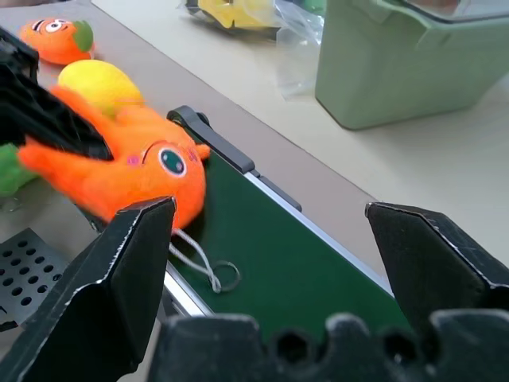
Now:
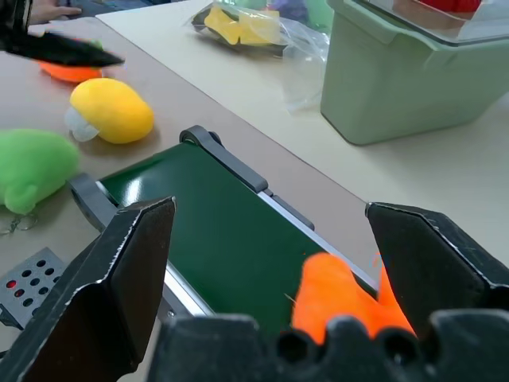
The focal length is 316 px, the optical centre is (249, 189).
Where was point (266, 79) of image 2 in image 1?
[260, 63]
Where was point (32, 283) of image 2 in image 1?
[12, 263]
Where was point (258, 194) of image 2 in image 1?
[245, 175]
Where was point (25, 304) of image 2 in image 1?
[5, 284]
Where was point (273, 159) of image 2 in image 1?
[265, 143]
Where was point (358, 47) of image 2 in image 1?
[351, 26]
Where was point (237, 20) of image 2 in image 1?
[231, 2]
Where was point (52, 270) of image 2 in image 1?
[33, 250]
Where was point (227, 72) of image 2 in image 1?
[221, 55]
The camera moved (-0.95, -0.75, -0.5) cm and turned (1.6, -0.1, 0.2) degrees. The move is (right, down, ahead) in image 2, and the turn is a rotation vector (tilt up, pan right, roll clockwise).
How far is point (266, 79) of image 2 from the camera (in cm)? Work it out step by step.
Match in image 1: (260, 63)
Lens distortion: small
With the camera's turn undone = (260, 63) rotated by (-1.6, 0.1, -0.2) degrees = (260, 73)
Shift in x = 260 - 266 = -6 px, too small to triangulate
Estimated depth ≈ 49.7 cm
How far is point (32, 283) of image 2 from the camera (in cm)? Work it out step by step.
Match in image 1: (12, 263)
Lens distortion: small
With the camera's turn undone = (12, 263) rotated by (-1.6, 0.1, -0.2) degrees = (11, 273)
Shift in x = 11 - 32 = -21 px
Pixels from centre = 11 - 249 = -238 px
Depth = (focal length · move right - pixels from centre · move ahead) / shift = (316 · (-0.95) - (-238) · (-0.5)) / (-21) = (-300.2 - 119) / (-21) = -419.2 / (-21) = 20.0 cm
